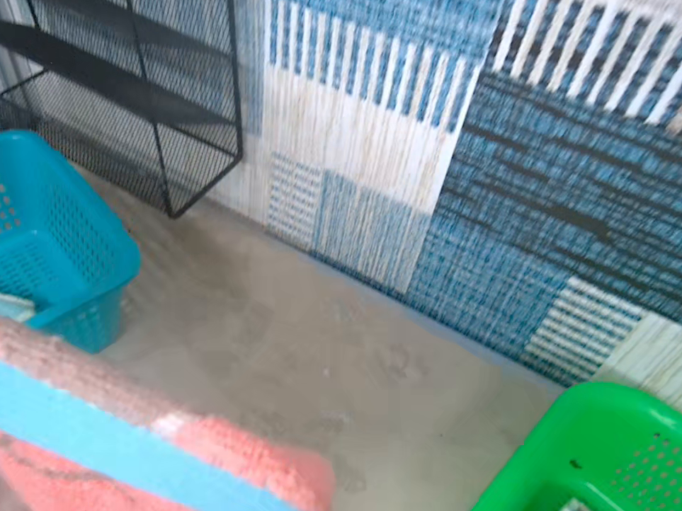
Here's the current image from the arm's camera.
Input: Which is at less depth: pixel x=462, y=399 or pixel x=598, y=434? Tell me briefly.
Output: pixel x=598, y=434
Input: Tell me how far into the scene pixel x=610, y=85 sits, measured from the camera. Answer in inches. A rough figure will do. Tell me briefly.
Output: Depth: 15 inches.
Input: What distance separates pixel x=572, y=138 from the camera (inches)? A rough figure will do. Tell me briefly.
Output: 16 inches.
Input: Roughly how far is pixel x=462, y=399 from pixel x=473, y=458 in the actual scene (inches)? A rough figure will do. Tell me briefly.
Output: Straight line: 2 inches.
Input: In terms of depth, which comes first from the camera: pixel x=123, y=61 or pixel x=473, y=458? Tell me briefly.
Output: Closer: pixel x=473, y=458
